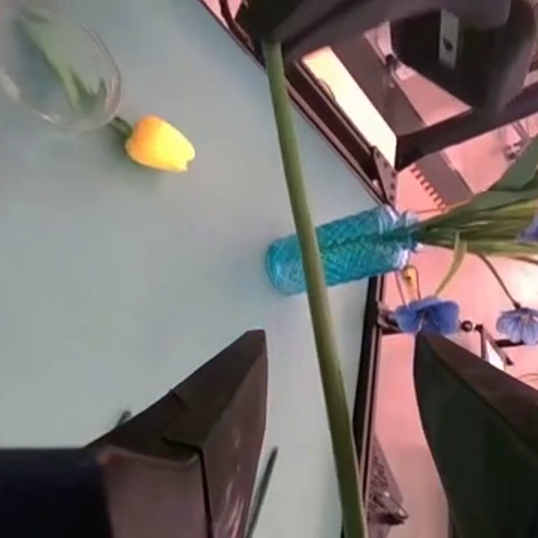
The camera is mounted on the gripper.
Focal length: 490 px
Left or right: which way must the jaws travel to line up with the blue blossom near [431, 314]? right
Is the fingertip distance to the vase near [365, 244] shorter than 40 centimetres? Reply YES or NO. YES.
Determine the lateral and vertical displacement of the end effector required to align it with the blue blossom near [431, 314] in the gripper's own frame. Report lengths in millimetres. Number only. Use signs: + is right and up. (56, -50)
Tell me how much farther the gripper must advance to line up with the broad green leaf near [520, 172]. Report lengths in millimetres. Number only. 185
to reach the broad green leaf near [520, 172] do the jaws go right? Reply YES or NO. YES.
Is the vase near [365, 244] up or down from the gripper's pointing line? down
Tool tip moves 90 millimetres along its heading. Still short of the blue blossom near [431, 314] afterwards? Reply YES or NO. YES.
